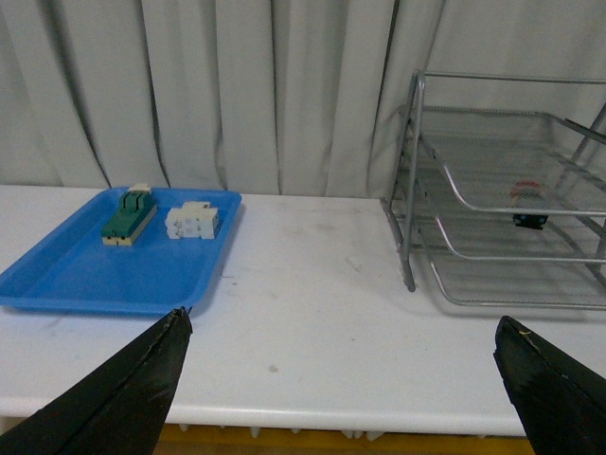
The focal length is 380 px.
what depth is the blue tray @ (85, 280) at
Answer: Approximately 52 cm.
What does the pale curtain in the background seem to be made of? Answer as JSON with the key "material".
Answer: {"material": "fabric"}
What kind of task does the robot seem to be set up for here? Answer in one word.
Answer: Organizing
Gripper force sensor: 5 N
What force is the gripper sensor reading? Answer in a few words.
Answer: 5 N
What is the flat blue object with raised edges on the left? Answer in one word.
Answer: Tray
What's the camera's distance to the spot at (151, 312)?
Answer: About 43 cm.
